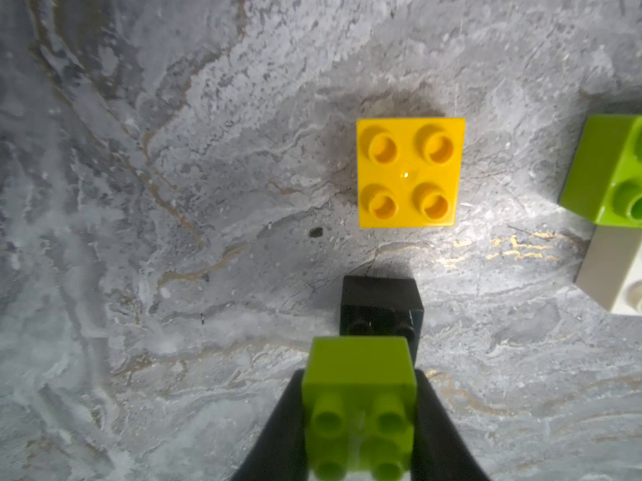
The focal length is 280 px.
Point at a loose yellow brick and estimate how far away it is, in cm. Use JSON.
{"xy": [408, 172], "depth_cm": 8.5}
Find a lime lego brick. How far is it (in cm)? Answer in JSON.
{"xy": [359, 407], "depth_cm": 7.5}
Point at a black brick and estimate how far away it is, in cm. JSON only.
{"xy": [380, 311], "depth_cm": 10.6}
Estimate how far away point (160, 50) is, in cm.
9.1
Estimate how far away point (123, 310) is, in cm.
12.8
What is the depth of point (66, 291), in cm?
12.4
